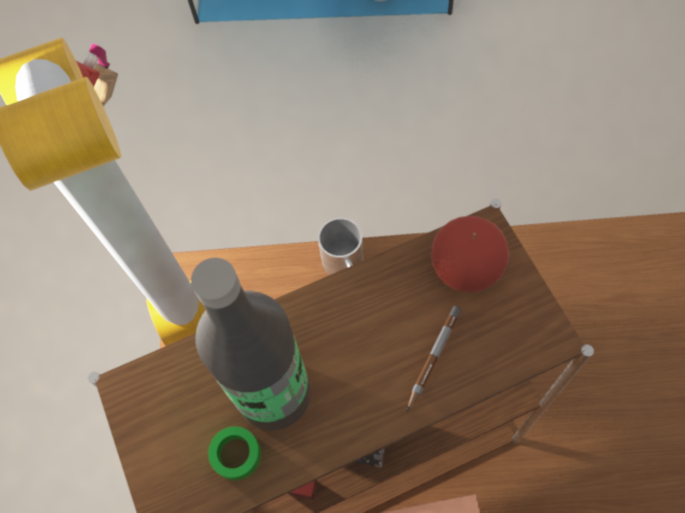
<question>For my depth test, please say which of the bottle at 249,348 and the pencil at 434,355 is the farther object.</question>
<answer>pencil</answer>
<question>the camera and the surface at 308,280 more than 2 feet apart?</question>
<answer>Yes.</answer>
<question>what is distance of the mug at 340,244 to the camera
Use feet.</question>
<answer>4.4</answer>
<question>Give me the depth of the surface at 335,47. Use feet.</question>
<answer>8.1</answer>
<question>Need depth of the surface at 72,331 from the camera. Use feet.</question>
<answer>6.9</answer>
